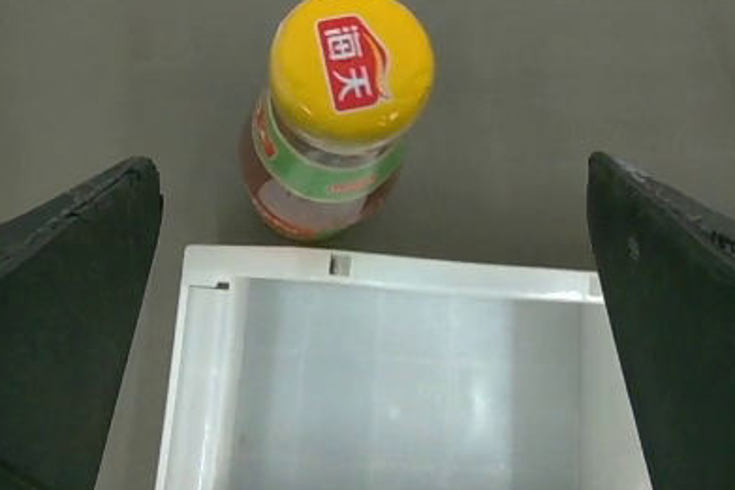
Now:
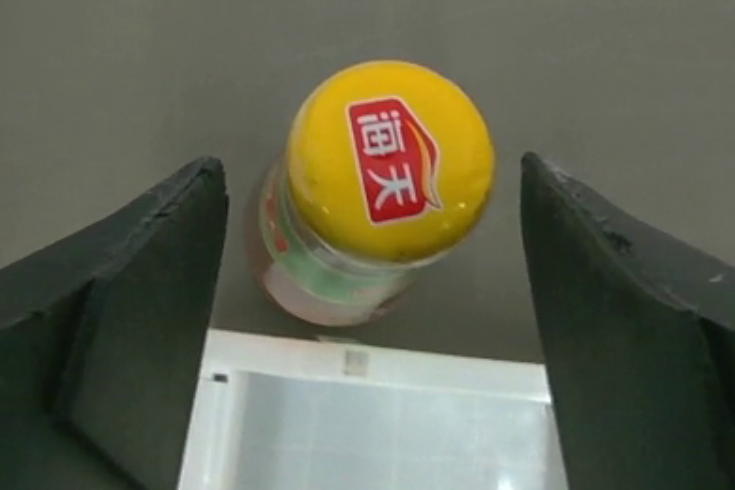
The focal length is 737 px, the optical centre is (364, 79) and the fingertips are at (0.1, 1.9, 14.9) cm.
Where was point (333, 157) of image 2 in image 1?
[305, 61]
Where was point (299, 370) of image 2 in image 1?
[292, 274]
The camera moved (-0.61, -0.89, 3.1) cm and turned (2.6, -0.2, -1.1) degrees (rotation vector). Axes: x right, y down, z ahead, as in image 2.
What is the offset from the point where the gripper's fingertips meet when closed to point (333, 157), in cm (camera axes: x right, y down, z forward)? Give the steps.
Same point in image 1: (305, 61)
Lens distortion: small
With the camera's turn undone = (305, 61) rotated by (-2.6, 0.2, 1.1) degrees = (308, 93)
Parallax in y = 93 - 157 = -64 px
Pixels from centre = 93 - 79 = 14 px
Depth = (focal length · move down - pixels from centre · move ahead) / parallax = (737 · (-0.89) - 14 · 3.1) / (-64) = (-655.93 - 43.4) / (-64) = -699.33 / (-64) = 10.9 cm
Right of the camera = (x - centre x) · depth / focal length = (333 - 364) · 10.9 / 737 = -0.5 cm
Down from the camera = (y - centre y) · depth / focal length = (157 - 79) · 10.9 / 737 = 1.2 cm
From the fingertips = (right, down, depth) - fingertips = (-0.5, 1.2, 10.9) - (0.1, 1.9, 14.9) = (-0.6, -0.7, -4.0) cm
Is that point where the fingertips would close? no
